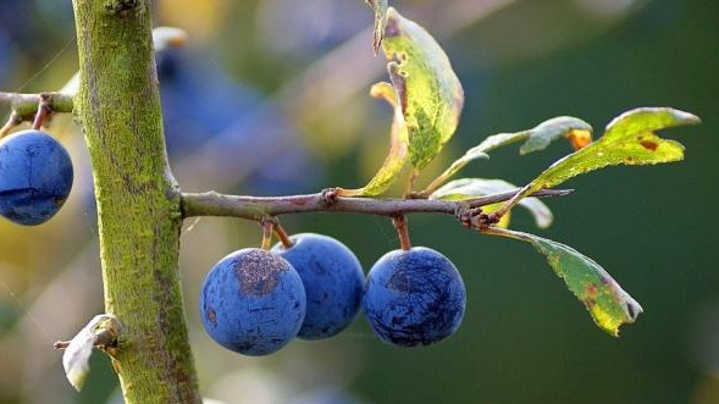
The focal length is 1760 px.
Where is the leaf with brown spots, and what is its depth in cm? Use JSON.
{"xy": [621, 147], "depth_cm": 21.2}
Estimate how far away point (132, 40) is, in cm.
20.0
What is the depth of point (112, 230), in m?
0.203
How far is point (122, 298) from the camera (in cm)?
20.4
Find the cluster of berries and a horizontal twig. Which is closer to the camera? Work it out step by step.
Cluster of berries: pixel (330, 294), depth ≈ 23.3 cm
Horizontal twig: pixel (332, 204), depth ≈ 20.7 cm
Comparison: 20.7 < 23.3
Answer: horizontal twig
